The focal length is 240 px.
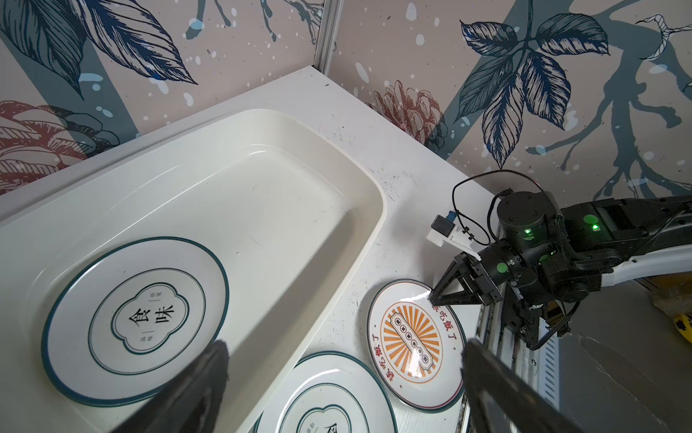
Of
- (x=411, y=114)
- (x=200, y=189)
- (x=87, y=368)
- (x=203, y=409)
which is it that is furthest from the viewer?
(x=411, y=114)

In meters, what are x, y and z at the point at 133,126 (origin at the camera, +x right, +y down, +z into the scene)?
(-0.394, -0.148, 0.455)

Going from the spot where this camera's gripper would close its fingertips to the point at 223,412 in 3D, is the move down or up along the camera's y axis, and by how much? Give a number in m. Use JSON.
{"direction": "down", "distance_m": 0.171}

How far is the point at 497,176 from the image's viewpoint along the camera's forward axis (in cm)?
71.8

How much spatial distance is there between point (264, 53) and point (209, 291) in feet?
1.828

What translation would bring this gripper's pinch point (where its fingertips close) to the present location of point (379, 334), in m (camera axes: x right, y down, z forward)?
(0.058, 0.133, 0.295)

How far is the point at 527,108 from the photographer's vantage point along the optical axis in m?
0.586

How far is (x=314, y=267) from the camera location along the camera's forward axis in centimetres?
41.7

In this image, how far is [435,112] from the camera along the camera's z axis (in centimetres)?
71.1

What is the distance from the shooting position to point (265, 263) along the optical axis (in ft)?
1.302

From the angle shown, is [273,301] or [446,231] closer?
[273,301]

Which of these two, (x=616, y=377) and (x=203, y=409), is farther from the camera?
(x=616, y=377)

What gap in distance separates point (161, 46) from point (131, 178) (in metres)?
0.245

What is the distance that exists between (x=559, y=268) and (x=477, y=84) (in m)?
0.452

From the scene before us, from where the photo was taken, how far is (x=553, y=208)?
32.4 cm

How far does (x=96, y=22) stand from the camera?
345 mm

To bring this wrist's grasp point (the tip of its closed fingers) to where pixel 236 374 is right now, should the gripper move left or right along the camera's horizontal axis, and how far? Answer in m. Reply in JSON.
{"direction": "left", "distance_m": 0.137}

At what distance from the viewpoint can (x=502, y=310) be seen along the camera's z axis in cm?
47.4

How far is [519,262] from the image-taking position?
0.363 metres

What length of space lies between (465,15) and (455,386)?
0.698m

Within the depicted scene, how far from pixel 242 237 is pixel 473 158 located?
2.196ft

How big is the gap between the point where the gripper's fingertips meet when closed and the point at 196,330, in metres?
0.299

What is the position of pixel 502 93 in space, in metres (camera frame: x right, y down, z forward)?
(0.388, -0.268, 0.596)

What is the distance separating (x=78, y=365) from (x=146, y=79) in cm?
41.8

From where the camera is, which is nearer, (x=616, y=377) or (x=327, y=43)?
(x=616, y=377)

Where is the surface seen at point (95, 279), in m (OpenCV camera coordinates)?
(-0.315, 0.081, 0.307)

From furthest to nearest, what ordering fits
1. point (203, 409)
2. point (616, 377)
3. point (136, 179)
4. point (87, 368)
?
point (616, 377) > point (136, 179) > point (87, 368) > point (203, 409)
